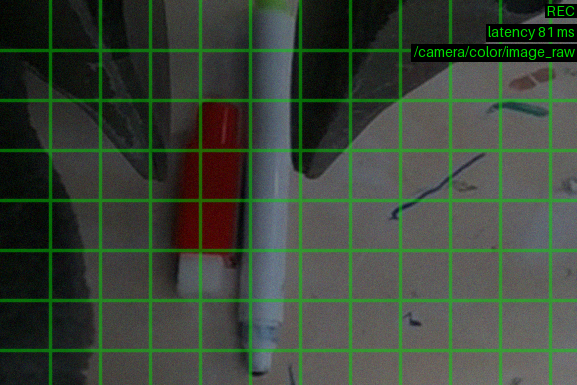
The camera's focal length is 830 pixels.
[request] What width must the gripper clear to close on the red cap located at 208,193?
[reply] 1.3 cm.
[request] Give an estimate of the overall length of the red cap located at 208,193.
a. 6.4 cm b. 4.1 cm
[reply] b
